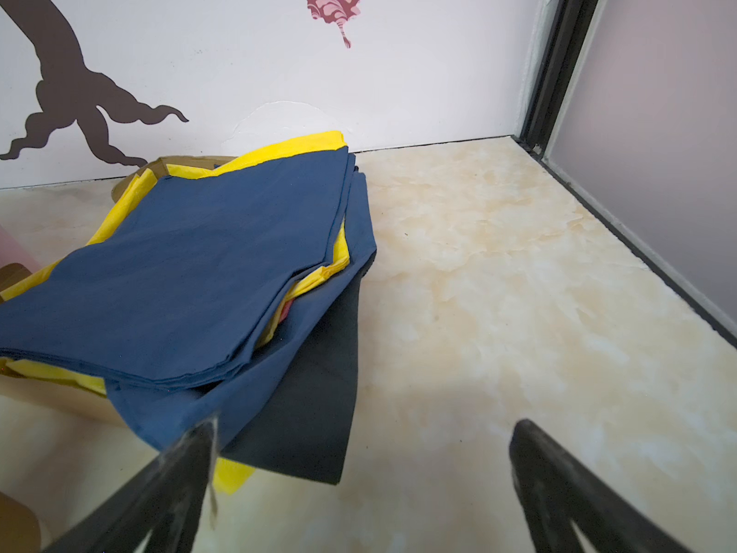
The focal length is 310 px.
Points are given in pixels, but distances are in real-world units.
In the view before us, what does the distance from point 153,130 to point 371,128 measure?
11.86 inches

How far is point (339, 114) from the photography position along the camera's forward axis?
430 mm

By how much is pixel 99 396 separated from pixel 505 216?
1.058 ft

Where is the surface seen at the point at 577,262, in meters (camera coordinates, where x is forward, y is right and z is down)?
(0.260, 0.172, -0.011)

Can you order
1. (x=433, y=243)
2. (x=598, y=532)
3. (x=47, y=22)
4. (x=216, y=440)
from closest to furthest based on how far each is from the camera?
(x=598, y=532) → (x=216, y=440) → (x=433, y=243) → (x=47, y=22)

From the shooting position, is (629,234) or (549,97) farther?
(549,97)

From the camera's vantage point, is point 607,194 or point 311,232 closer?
point 311,232

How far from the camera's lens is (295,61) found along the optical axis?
386 millimetres

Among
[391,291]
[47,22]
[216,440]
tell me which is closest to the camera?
[216,440]

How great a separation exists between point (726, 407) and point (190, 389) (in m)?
0.278

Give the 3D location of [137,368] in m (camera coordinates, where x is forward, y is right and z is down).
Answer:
(0.132, -0.100, 0.037)

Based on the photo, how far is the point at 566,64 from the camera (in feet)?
1.278

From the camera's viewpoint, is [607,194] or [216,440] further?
[607,194]

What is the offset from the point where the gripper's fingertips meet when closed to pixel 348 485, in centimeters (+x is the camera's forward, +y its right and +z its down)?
(6.6, -0.7, 5.3)

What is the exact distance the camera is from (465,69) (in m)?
0.419

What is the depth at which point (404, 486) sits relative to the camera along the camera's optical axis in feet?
0.530

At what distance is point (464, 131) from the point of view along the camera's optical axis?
1.541 ft

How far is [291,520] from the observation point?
6.05 inches

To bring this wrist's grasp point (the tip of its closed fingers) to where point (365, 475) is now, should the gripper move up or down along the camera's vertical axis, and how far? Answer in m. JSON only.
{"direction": "down", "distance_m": 0.050}

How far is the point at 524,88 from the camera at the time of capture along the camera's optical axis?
17.39 inches

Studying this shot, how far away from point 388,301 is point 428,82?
333 millimetres

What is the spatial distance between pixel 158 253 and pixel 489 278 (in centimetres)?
25.1

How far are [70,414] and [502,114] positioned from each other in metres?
0.564

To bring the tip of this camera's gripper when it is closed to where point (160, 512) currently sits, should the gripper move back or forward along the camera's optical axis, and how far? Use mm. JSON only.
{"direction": "back", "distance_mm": 21}

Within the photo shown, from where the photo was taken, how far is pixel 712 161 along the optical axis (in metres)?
0.267

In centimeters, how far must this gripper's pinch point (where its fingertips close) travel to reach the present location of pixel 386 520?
8.5

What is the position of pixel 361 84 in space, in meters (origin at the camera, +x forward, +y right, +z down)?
(0.412, -0.010, -0.246)
